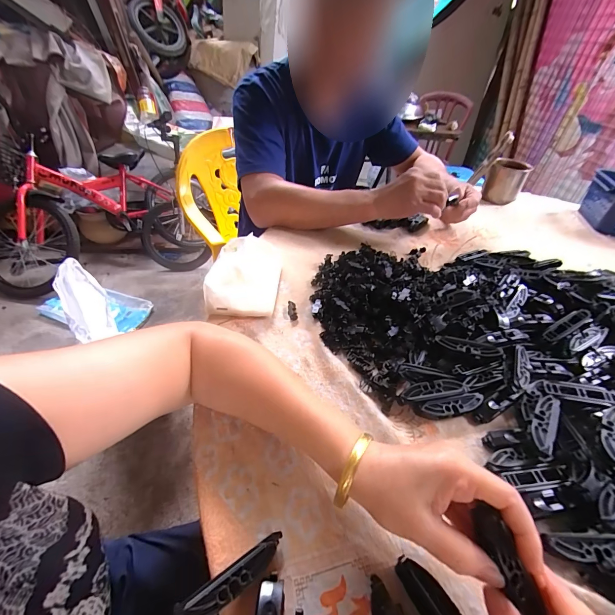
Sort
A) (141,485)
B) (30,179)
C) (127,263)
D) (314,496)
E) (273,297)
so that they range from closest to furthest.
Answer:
1. (314,496)
2. (273,297)
3. (141,485)
4. (30,179)
5. (127,263)

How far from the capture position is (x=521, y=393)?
0.34 meters

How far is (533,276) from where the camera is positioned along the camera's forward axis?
48.4 cm

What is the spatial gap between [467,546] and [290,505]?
5.42 inches

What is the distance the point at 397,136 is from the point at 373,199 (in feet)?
1.25

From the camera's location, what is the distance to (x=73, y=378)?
0.708ft

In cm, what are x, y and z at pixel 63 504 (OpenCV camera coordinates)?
(-14.8, 11.9, 18.8)

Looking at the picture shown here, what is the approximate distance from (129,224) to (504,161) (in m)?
1.58

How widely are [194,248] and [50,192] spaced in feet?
2.12

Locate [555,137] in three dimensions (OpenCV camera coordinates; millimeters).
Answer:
(1691, -1159, 2115)

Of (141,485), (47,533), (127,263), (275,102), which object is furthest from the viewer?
(127,263)

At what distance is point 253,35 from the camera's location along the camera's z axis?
2.03m

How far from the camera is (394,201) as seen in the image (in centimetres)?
56.0

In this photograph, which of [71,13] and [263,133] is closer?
[263,133]

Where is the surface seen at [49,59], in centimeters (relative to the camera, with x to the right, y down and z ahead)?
(-98.5, -94.6, 118.5)

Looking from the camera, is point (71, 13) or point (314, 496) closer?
point (314, 496)

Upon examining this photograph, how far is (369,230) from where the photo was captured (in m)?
0.64

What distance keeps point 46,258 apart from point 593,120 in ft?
10.18

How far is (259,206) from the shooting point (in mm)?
615

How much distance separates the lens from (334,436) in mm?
242

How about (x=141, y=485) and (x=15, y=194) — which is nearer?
(x=141, y=485)

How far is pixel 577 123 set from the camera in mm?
1960

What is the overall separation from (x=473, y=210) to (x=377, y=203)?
0.672 ft
